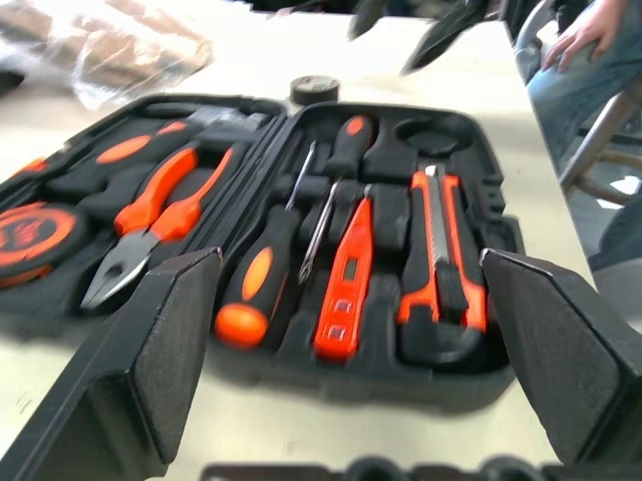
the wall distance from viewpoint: can't see any wall
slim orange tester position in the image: (345, 277)
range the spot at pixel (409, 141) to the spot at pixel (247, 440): 229 mm
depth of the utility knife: 197 mm
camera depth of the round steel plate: not visible
